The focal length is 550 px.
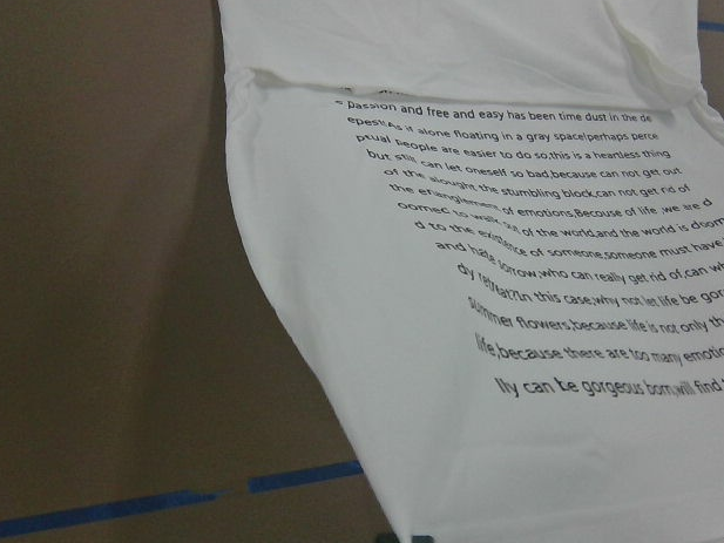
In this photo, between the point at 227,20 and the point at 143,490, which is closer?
the point at 143,490

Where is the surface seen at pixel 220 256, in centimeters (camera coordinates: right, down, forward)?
(-9.8, -1.1, 37.9)

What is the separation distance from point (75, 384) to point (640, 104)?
516mm

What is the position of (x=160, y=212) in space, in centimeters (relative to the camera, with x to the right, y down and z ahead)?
(-13.8, -4.0, 37.4)

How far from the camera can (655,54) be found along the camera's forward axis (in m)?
0.51

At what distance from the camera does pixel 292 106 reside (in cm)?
40.6

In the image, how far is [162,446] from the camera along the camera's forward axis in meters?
0.34

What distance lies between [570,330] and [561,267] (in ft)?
0.17

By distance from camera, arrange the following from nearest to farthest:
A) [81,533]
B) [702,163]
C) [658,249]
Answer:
[81,533], [658,249], [702,163]

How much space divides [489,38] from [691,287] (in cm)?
25.6

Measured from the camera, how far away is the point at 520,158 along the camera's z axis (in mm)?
431

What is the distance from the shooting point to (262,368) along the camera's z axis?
0.37 meters

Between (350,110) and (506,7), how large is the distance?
0.586 ft

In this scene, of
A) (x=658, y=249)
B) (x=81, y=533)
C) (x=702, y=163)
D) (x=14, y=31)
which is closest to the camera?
(x=81, y=533)

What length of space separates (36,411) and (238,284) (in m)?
0.14

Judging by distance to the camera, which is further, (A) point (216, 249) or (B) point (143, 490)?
(A) point (216, 249)

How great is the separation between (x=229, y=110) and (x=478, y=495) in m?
0.30

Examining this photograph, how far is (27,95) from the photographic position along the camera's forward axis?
1.198 feet

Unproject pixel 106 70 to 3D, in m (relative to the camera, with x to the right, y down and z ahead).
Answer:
(-0.179, -0.140, 0.383)

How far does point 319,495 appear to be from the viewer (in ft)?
1.19

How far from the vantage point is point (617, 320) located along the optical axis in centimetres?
36.4

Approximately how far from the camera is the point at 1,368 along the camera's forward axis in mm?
328

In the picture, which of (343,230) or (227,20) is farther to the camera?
(227,20)
